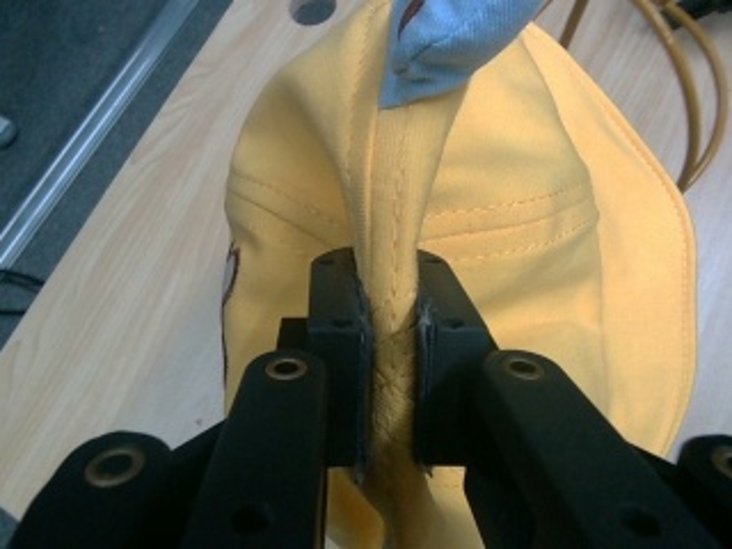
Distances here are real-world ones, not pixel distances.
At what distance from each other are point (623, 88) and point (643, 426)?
0.356 metres

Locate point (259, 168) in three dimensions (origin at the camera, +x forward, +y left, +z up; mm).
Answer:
(153, 33, 33)

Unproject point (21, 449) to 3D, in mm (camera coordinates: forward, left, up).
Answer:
(407, 299, -152)

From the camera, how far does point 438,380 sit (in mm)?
82

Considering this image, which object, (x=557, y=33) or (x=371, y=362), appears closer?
(x=371, y=362)

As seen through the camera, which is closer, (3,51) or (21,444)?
(21,444)

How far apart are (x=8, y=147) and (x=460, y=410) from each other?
1527 millimetres

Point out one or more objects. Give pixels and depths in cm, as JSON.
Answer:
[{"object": "cap", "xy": [531, 241], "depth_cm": 16.0}]

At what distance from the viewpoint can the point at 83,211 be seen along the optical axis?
115.6 centimetres

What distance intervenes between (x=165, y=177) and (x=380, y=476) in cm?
44.9

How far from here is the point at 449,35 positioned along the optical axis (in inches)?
3.34

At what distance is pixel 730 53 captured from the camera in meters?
0.460

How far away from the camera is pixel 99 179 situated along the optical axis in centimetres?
117.9

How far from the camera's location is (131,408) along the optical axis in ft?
1.346

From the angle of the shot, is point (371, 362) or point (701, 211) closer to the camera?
point (371, 362)

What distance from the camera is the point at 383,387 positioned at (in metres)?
0.088

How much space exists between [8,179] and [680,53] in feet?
4.604

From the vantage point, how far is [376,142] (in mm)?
92
